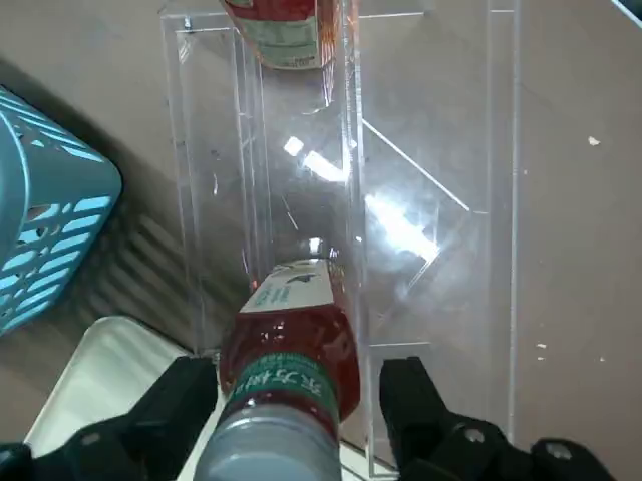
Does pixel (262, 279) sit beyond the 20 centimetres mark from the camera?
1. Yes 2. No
1
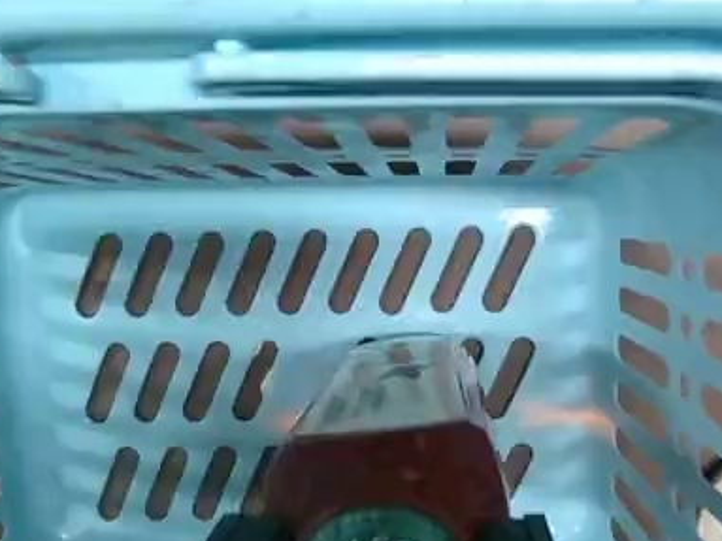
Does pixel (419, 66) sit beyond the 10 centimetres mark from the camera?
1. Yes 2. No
1
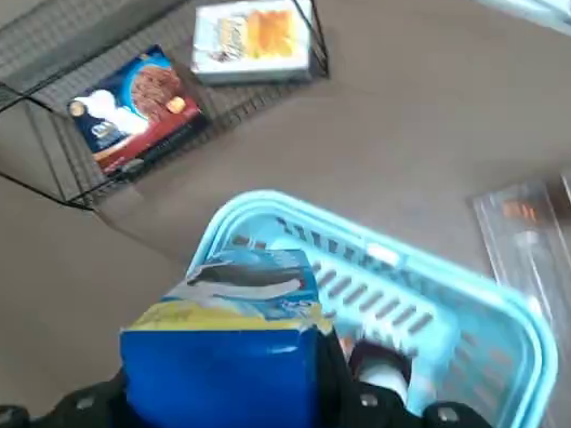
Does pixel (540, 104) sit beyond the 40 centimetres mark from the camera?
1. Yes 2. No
1
